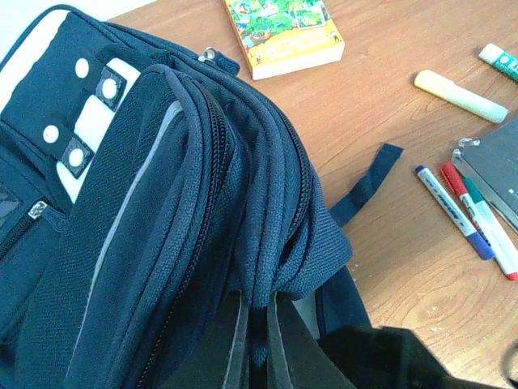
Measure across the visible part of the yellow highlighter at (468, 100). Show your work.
True size ≈ 12.1 cm
Opposite edges: (416, 75), (505, 118)
Apparent size = √((505 − 416)² + (118 − 75)²) = 99 px
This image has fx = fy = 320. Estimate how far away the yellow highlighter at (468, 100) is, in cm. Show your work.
Depth = focal length × true size ÷ apparent size = 320 × 12.1 ÷ 99 = 39.1 cm
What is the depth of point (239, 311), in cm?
7.9
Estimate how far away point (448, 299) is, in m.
0.32
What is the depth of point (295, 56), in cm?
41.6
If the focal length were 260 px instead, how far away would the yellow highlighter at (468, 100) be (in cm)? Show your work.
Depth = focal length × true size ÷ apparent size = 260 × 12.1 ÷ 99 = 31.8 cm
